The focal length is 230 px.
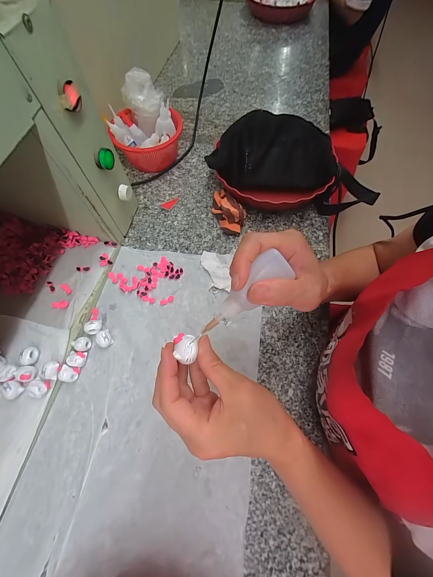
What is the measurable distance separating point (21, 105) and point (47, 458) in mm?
415

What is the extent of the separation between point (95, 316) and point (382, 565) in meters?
0.442

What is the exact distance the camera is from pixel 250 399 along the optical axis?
0.181 metres

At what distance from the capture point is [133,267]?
0.430 meters

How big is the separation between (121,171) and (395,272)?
41.7cm

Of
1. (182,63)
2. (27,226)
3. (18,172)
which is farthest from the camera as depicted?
(182,63)

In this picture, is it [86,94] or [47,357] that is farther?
[86,94]

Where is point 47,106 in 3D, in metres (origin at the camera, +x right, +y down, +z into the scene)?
(-0.179, -0.193, 0.247)

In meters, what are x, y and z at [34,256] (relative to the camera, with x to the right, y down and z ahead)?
(-0.318, -0.056, 0.407)

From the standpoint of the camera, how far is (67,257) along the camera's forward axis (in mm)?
419

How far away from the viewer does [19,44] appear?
0.208 m

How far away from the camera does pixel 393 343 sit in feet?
0.681

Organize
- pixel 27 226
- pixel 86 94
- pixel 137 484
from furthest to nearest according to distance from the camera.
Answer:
pixel 86 94
pixel 27 226
pixel 137 484

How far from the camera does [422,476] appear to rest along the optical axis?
0.500 feet

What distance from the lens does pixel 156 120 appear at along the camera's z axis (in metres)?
0.489

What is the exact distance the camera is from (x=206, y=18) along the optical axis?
0.835 metres

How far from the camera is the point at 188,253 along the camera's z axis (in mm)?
443

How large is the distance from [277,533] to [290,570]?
0.034 meters

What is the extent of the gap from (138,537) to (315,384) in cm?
29.6

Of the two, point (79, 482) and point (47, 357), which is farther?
point (47, 357)

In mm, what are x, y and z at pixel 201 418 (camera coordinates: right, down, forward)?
(-11, 96, 172)

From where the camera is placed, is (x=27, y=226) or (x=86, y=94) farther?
(x=86, y=94)

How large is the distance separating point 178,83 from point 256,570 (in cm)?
100.7
